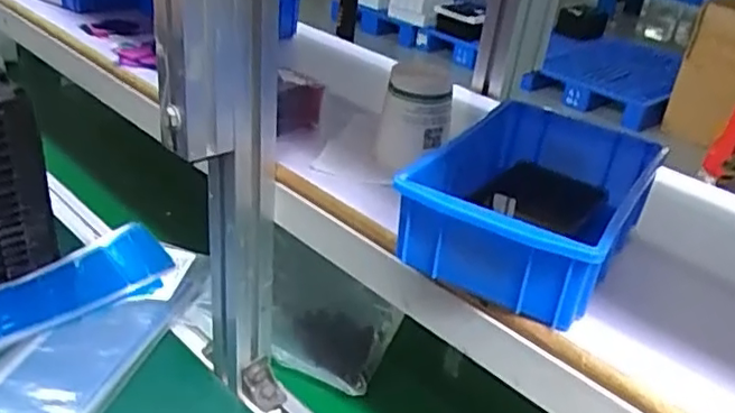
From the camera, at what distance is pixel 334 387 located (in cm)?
64.4

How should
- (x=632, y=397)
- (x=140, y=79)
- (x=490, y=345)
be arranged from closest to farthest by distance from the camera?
1. (x=632, y=397)
2. (x=490, y=345)
3. (x=140, y=79)

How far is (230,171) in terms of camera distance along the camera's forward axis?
0.53 meters

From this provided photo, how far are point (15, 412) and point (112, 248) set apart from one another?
243 millimetres

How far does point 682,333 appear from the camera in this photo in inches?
18.35

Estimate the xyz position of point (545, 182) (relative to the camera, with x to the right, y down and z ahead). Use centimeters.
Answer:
(14.1, -1.9, 54.0)

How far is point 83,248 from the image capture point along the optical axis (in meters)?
0.80

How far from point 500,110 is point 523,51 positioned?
223mm

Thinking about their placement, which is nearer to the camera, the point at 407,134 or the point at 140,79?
the point at 407,134

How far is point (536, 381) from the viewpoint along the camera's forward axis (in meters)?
0.42

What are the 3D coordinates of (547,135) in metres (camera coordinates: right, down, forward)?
(0.145, -0.057, 0.549)

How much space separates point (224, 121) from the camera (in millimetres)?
576

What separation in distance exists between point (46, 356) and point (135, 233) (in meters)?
0.19

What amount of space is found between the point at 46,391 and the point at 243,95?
317 mm

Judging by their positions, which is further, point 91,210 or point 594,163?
point 91,210

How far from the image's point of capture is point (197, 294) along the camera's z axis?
73.4 cm

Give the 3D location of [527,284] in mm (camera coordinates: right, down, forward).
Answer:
(93, 45, 397)

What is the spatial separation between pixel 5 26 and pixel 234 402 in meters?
0.61

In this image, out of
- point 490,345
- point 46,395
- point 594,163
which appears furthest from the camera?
point 46,395

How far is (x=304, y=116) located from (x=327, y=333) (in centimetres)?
23.2

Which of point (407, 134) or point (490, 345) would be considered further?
point (407, 134)

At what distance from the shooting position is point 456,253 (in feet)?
1.36

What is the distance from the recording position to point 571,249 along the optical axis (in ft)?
1.21
